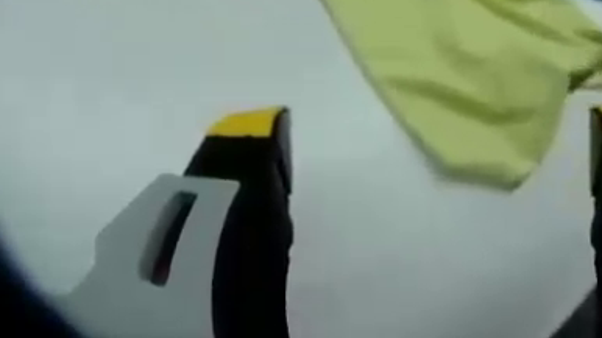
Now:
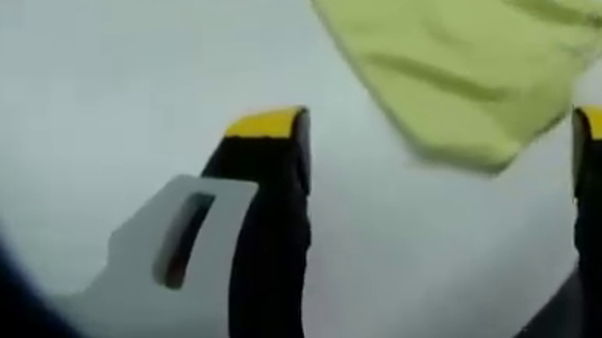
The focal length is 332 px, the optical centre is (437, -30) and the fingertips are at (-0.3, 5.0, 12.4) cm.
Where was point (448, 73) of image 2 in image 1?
[466, 97]
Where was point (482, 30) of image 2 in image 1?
[501, 59]
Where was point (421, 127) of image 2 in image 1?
[442, 147]
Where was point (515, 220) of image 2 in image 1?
[530, 231]
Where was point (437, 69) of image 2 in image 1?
[456, 93]
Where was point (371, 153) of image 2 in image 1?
[394, 170]
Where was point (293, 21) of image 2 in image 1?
[321, 47]
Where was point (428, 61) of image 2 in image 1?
[447, 85]
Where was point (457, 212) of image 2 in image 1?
[476, 225]
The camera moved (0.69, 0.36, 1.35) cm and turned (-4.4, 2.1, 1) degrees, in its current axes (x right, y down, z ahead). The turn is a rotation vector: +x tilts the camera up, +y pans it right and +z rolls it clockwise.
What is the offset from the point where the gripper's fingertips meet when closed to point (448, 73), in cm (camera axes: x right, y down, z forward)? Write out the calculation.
Same point in image 1: (466, 97)
Lens distortion: small
Corrected for the turn = (466, 97) rotated by (4.4, -2.1, -1) degrees = (455, 68)
Parallax in x = 455 - 448 = 7 px, too small to triangulate
Estimated depth ~ 20.4 cm
Right of the camera ~ 0.7 cm
Down from the camera ~ 6.6 cm
Offset = (right, down, depth) - fingertips = (0.7, 6.6, 20.4) - (-0.3, 5.0, 12.4) = (1.0, 1.6, 8.0) cm
Would closing now pinch that exact spot? no
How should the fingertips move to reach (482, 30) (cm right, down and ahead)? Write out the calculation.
Same point in image 1: (501, 59)
Lens distortion: small
Corrected for the turn = (501, 59) rotated by (4.4, -2.1, -1) degrees = (489, 31)
Parallax in x = 489 - 482 = 7 px, too small to triangulate
Estimated depth ~ 26.1 cm
Right of the camera = (x - centre x) * depth / focal length = (482 - 437) * 26.1 / 332 = 3.5 cm
Down from the camera = (y - centre y) * depth / focal length = (30 - (-30)) * 26.1 / 332 = 4.7 cm
Offset = (right, down, depth) - fingertips = (3.5, 4.7, 26.1) - (-0.3, 5.0, 12.4) = (3.8, -0.3, 13.7) cm
Would closing now pinch that exact spot? no
